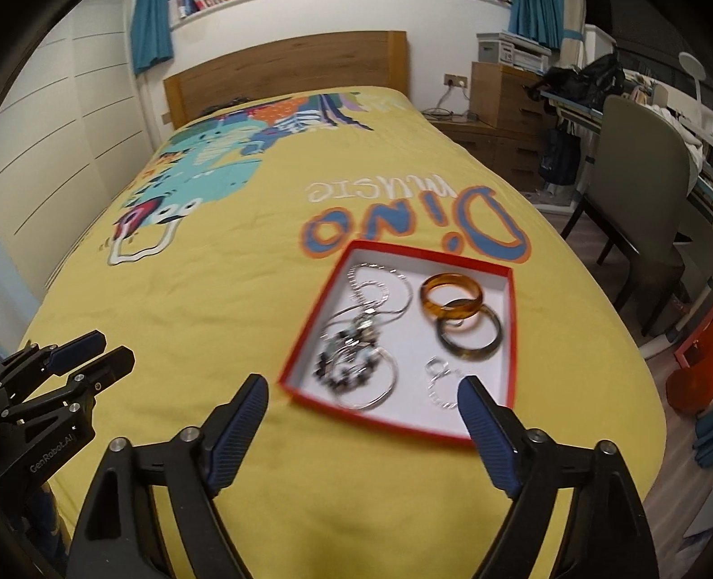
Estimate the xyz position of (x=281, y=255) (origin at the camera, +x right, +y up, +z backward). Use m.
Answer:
(-0.106, 0.048, -0.384)

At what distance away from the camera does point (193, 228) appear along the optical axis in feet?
1.540

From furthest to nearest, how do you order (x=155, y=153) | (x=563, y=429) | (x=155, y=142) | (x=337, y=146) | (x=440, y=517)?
(x=155, y=142)
(x=155, y=153)
(x=337, y=146)
(x=563, y=429)
(x=440, y=517)

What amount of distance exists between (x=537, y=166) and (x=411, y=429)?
1898 mm

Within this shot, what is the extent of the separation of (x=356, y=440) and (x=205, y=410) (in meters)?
0.157

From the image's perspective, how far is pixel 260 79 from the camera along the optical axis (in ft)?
4.154

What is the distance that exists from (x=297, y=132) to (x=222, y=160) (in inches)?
11.64

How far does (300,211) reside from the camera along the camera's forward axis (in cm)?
46.4

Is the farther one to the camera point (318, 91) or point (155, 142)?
point (155, 142)

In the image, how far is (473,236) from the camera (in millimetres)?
382

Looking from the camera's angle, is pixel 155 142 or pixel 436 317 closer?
pixel 436 317

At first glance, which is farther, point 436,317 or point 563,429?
point 436,317

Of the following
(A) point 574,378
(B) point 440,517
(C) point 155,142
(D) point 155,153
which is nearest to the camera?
(B) point 440,517

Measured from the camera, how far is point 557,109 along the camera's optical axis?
3.002 feet

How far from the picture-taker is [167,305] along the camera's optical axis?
1.116 ft

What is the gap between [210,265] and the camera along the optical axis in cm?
38.7

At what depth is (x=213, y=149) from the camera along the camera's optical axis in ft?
2.999

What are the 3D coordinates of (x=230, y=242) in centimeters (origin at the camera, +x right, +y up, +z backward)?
(-20.7, 8.0, -42.0)

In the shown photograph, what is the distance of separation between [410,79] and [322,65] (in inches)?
21.91

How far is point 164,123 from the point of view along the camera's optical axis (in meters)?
1.375

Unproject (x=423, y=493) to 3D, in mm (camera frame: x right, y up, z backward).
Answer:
(53, -163, -174)

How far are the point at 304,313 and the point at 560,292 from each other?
1.115ft

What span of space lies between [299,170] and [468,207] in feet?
1.292
